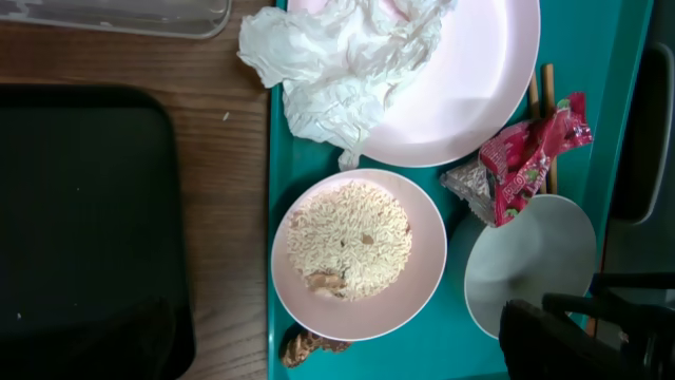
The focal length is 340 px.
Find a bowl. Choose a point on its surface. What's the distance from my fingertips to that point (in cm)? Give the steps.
Where the fingertips would meet: at (334, 312), depth ≈ 9.5 cm
Bowl: at (348, 321), depth ≈ 24.7 cm
Forward = object depth - fingertip depth = 24.7 - 9.5 = 15.2 cm
Right of the fingertips ≈ 0.8 cm
Down from the fingertips ≈ 6.0 cm
Total distance = √(forward² + right² + down²) = √(15.2² + 0.8² + 6.0²) = 16.4 cm
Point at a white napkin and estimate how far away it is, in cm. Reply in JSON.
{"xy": [343, 54], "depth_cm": 22.9}
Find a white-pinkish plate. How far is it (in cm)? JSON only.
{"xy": [456, 106], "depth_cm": 26.5}
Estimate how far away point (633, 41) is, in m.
0.287
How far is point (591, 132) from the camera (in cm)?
30.5
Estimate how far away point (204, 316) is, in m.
0.260
